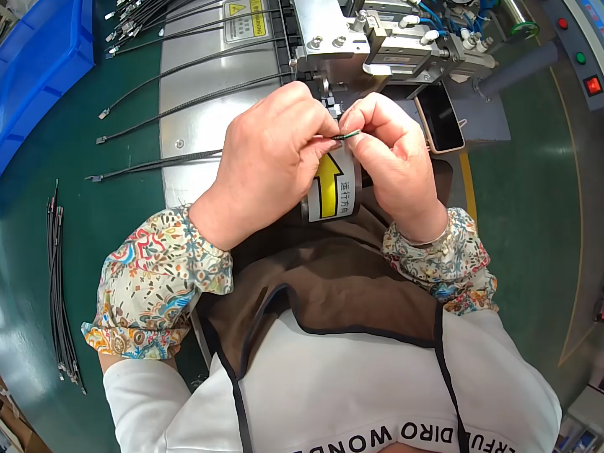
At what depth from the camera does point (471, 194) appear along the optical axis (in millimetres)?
1149

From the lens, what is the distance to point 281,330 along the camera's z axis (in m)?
0.208

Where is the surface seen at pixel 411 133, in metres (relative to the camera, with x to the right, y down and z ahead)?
(0.082, -0.068, 0.172)

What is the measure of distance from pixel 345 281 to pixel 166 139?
252 millimetres

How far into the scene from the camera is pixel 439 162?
0.561m

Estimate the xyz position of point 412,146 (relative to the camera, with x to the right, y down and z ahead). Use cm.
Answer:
(8.2, -5.8, 17.1)

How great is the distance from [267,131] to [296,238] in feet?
1.210

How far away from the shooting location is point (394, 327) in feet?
0.635

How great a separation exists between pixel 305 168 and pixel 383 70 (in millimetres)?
153

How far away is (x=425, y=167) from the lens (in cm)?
17.5

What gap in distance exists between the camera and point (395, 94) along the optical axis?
15.62 inches

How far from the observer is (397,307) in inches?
8.40

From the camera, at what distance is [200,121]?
0.253 meters

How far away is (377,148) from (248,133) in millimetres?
88

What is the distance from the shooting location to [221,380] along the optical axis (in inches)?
6.62

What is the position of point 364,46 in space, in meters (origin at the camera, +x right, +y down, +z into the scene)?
(0.055, -0.155, 0.179)
